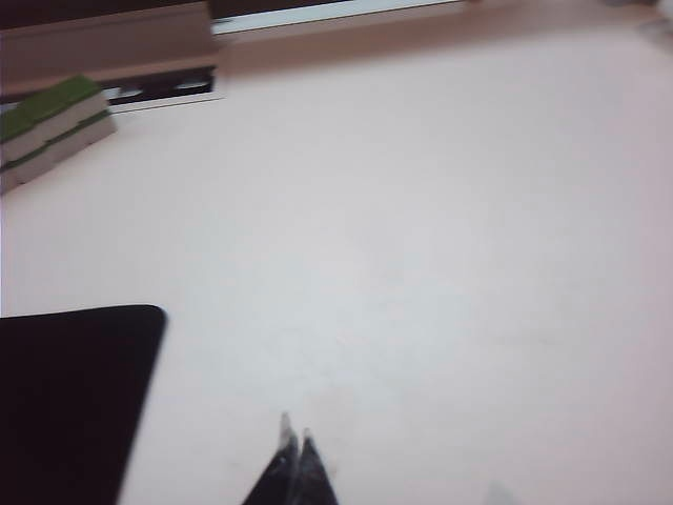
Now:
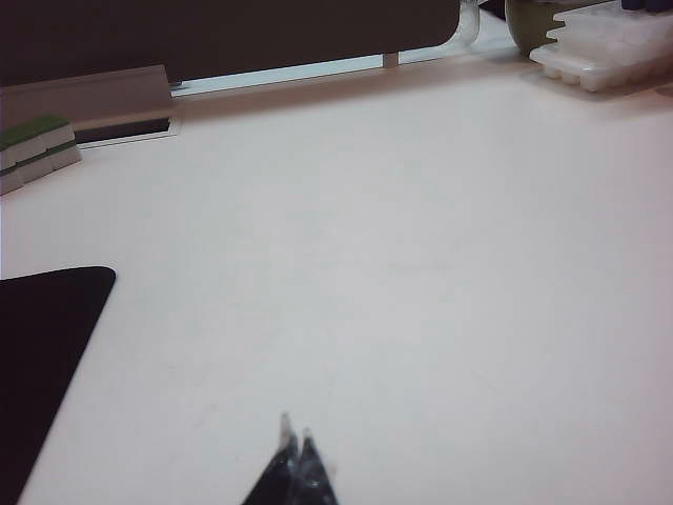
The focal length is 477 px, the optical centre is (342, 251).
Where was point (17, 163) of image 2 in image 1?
[46, 142]
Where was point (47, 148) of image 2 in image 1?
[79, 122]
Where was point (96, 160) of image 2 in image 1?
[133, 132]
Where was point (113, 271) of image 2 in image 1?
[162, 312]
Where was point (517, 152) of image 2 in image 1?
[642, 157]
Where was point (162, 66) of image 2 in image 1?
[203, 4]
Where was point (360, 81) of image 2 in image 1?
[435, 22]
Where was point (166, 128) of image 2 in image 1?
[210, 85]
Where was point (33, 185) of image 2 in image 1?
[66, 166]
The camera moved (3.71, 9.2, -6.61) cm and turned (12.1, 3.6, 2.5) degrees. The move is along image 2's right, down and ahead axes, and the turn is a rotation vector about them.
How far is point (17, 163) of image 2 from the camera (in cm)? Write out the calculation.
In image 1: (46, 142)
Lens distortion: small
Corrected for the turn = (46, 142) rotated by (-12.1, -3.6, -2.5) degrees = (8, 256)
Shift in y = 256 - 163 = 93 px
Pixels from centre = 256 - 251 = 5 px
Depth = (focal length * move down - pixels from centre * move ahead) / shift = (477 * 9.2 - 5 * (-6.61)) / 93 = (4388.4 - (-33.05)) / 93 = 4421.45 / 93 = 47.5 cm
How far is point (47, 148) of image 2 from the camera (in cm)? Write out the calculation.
In image 1: (79, 122)
Lens distortion: small
Corrected for the turn = (79, 122) rotated by (-12.1, -3.6, -2.5) degrees = (44, 235)
Shift in y = 235 - 148 = 87 px
Pixels from centre = 235 - 251 = -16 px
Depth = (focal length * move down - pixels from centre * move ahead) / shift = (477 * 9.2 - (-16) * (-6.61)) / 87 = (4388.4 - 105.76) / 87 = 4282.64 / 87 = 49.2 cm
